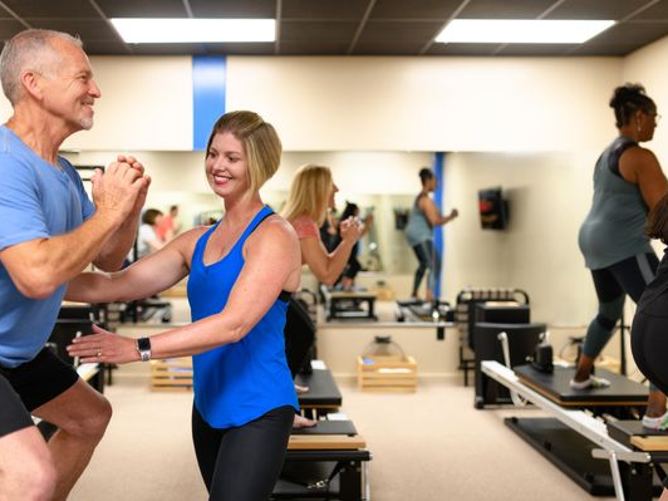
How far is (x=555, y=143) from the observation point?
22.8ft

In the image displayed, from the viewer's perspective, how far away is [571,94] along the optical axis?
6922mm

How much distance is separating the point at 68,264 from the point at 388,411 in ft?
13.9

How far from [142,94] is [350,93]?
1.78 metres

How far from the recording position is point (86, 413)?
7.03 ft

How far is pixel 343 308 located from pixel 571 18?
333 centimetres

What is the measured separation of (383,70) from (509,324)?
248 cm

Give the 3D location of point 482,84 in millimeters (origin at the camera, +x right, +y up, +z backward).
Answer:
(1296, 1444, -6873)

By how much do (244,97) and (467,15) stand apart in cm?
214

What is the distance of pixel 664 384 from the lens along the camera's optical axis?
2.08 meters

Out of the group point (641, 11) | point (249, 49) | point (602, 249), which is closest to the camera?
point (602, 249)

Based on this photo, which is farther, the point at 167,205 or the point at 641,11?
the point at 167,205

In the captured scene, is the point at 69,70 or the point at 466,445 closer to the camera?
the point at 69,70

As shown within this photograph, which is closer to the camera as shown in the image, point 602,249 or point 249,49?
point 602,249

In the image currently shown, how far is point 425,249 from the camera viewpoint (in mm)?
7455

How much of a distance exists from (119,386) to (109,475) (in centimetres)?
252

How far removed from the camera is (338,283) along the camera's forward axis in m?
7.65

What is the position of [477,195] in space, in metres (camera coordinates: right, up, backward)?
(1.35, 0.52, -7.39)

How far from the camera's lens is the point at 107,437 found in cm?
496

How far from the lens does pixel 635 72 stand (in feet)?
21.8

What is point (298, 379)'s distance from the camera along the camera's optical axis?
14.9 feet

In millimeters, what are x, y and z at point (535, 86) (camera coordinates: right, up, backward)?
(1765, 1441, -6904)

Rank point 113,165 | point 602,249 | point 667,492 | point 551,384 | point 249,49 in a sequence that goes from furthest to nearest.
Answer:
point 249,49 > point 551,384 > point 602,249 > point 667,492 > point 113,165
